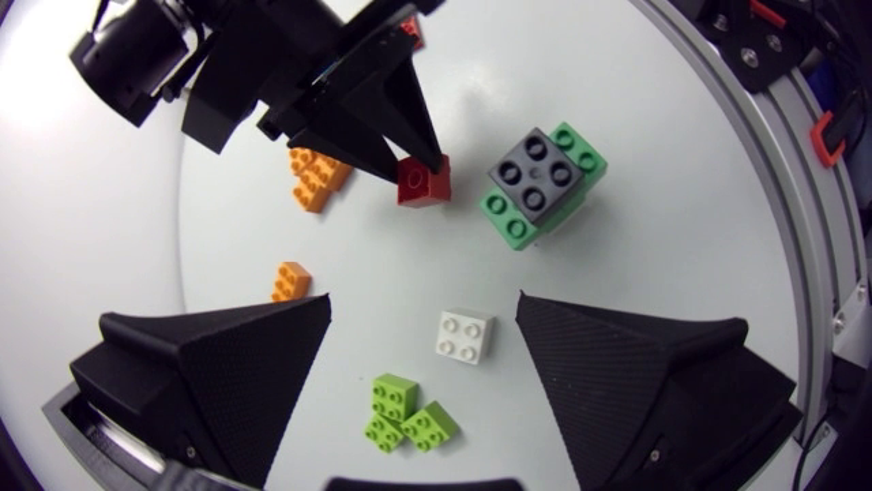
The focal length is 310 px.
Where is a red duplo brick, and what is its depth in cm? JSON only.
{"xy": [423, 188], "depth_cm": 19.8}
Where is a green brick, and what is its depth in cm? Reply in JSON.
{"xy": [431, 428], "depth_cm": 19.3}
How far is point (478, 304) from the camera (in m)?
0.208
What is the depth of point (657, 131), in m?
0.154
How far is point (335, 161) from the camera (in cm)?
26.9
